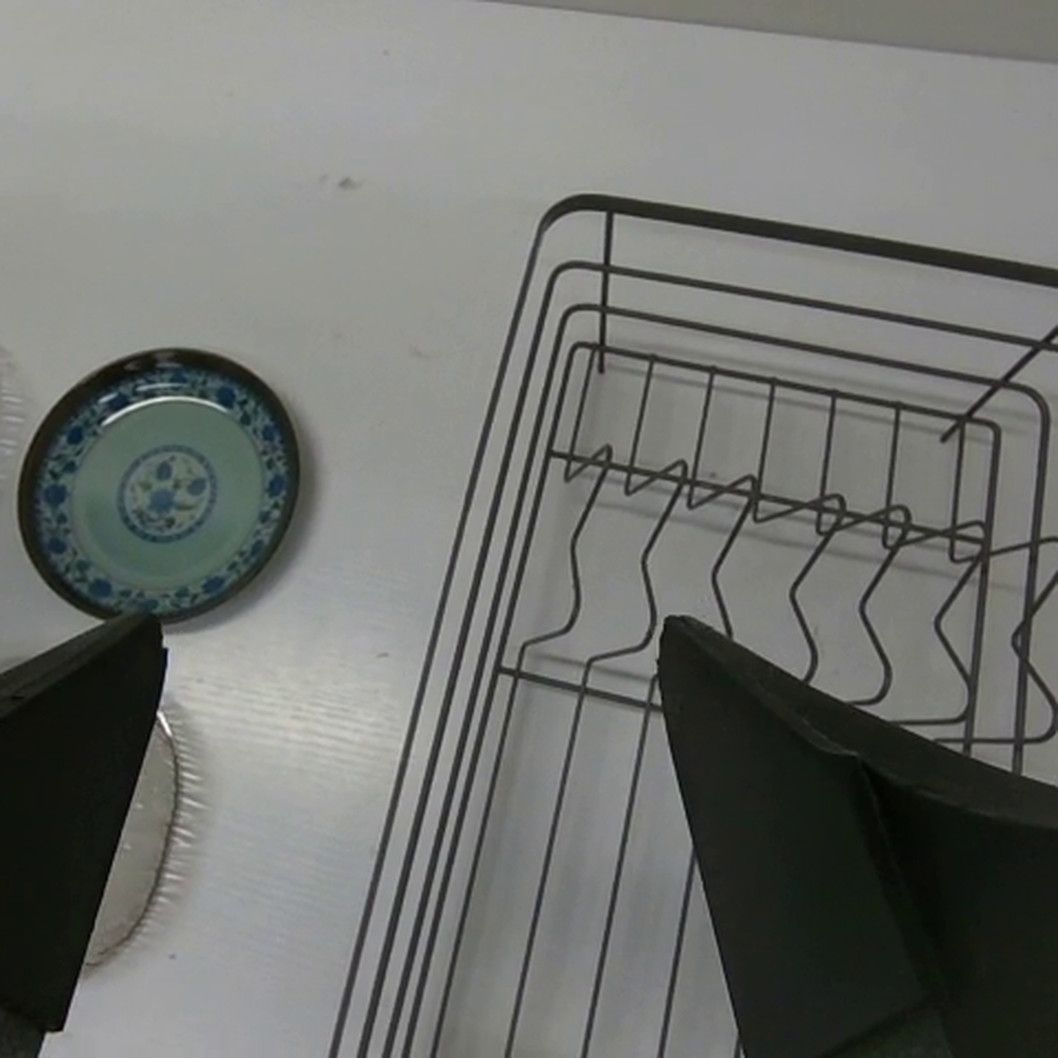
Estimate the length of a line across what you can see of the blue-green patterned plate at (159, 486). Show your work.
Real size ≈ 14.9 cm
Opposite edges: (20, 486), (298, 486)
Apparent size = 298 - 20 = 278 px
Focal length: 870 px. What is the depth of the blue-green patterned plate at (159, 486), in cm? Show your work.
Depth = focal length * real size / apparent size = 870 * 14.9 / 278 = 46.6 cm
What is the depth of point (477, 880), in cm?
39.2
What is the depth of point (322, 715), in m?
0.419
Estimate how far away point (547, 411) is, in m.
0.453
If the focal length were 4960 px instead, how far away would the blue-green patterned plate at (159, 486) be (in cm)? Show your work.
Depth = focal length * real size / apparent size = 4960 * 14.9 / 278 = 265.8 cm
